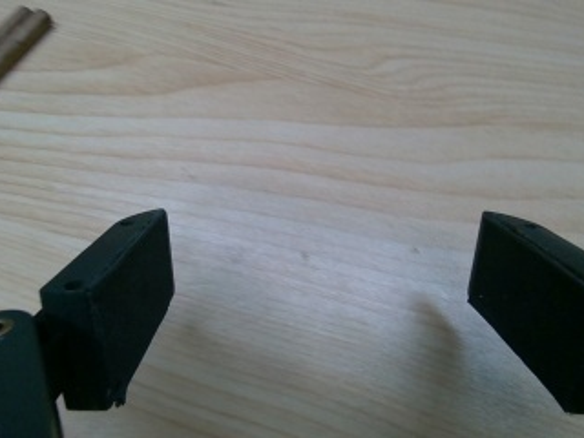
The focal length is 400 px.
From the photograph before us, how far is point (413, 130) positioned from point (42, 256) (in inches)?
5.09

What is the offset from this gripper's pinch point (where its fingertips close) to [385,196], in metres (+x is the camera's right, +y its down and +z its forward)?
(0.023, -0.014, 0.018)

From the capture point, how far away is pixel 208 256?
0.387 ft

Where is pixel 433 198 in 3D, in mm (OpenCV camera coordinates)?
(46, -7, 130)

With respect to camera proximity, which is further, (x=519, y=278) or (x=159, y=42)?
(x=159, y=42)

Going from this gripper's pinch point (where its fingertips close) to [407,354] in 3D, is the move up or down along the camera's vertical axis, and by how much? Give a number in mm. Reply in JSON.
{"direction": "down", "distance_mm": 29}

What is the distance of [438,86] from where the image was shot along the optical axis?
157mm

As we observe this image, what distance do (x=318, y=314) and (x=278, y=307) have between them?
1.1cm

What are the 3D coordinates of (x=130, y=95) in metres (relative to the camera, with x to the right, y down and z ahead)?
(-0.062, -0.047, 0.151)

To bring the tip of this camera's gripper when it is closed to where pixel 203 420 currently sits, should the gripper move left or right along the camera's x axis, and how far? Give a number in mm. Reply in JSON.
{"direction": "left", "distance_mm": 29}

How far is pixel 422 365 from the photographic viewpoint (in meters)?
0.103

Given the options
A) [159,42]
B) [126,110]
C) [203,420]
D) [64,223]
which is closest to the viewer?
[203,420]

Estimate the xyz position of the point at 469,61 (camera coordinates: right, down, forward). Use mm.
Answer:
(74, -66, 166)

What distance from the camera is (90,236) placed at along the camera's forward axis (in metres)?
0.121

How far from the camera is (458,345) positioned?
10.6 cm

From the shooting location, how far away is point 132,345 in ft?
0.239

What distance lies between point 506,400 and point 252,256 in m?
0.076

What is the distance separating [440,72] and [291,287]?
0.111 metres

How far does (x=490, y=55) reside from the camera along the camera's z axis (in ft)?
0.550

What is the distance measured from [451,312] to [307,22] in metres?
0.137

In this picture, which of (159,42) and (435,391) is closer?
(435,391)

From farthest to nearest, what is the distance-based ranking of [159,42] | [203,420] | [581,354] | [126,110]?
[159,42], [126,110], [203,420], [581,354]

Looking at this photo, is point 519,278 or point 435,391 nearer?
point 519,278

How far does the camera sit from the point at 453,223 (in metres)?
0.125

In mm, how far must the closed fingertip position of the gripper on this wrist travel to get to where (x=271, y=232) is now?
17

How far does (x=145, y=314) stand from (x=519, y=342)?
2.96 inches

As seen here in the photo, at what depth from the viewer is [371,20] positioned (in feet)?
0.583
